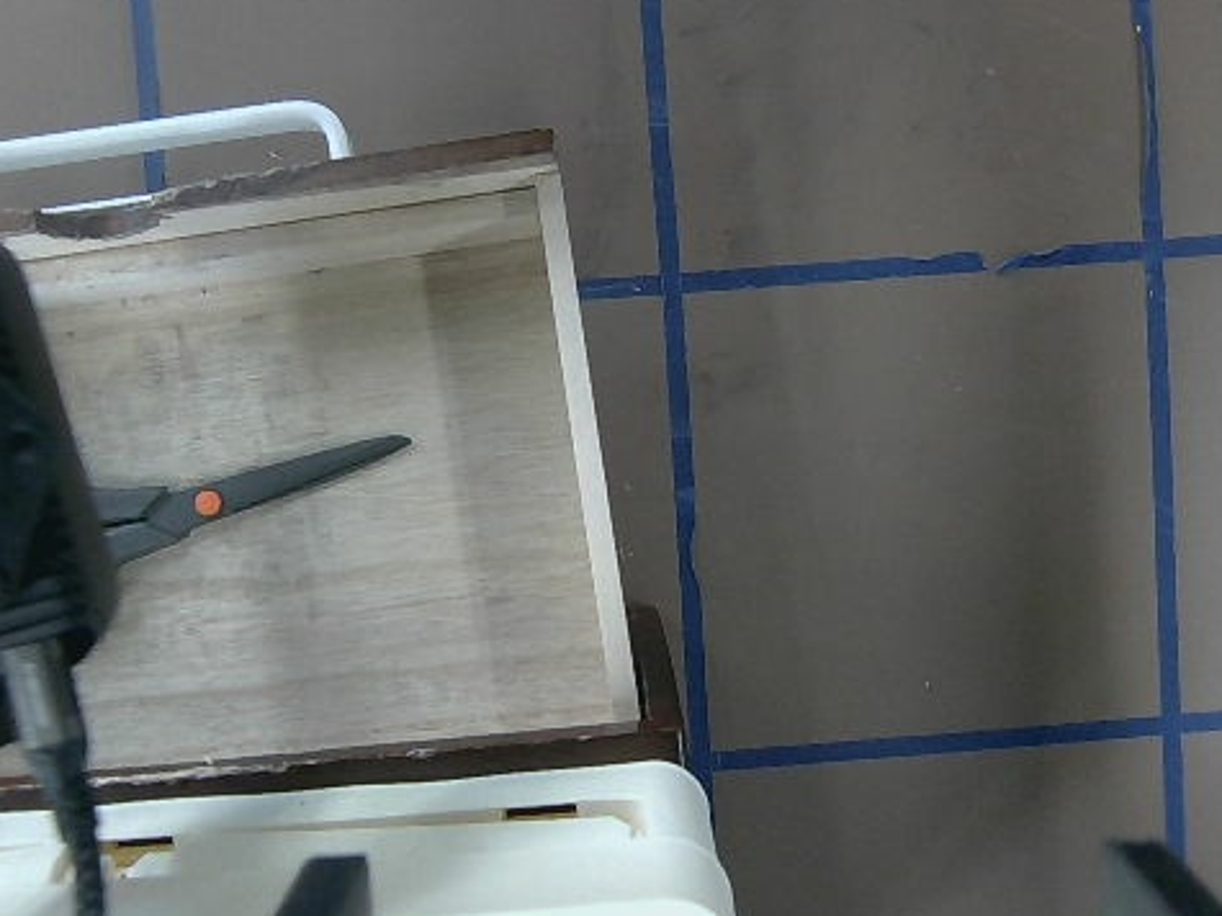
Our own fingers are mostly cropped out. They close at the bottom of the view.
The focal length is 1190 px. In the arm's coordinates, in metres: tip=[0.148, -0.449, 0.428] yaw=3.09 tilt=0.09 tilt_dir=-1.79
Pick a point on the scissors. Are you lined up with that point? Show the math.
Scissors: at (145, 518)
Spot straight below the gripper: (654, 548)
Gap right in the image ≈ -0.198 m
Gap up in the image ≈ 0.028 m
Image right, in the arm's axes = (cos(yaw), sin(yaw)) = (cos(3.09), sin(3.09)) = (-0.999, 0.052)
Image up, in the arm's axes = (-sin(yaw), cos(yaw)) = (-0.052, -0.999)
Move = gap right * image right + gap up * image up = -0.198 * (-0.999, 0.052) + 0.028 * (-0.052, -0.999) = (0.196, -0.038) m
New position = tip + move = (0.148, -0.449) + (0.196, -0.038) = (0.344, -0.487) m
Length of the move = sqrt(0.196^2 + (-0.038)^2) = 0.200 m
Lined up (within 0.02 m)? 0.200 >= 0.02, so no
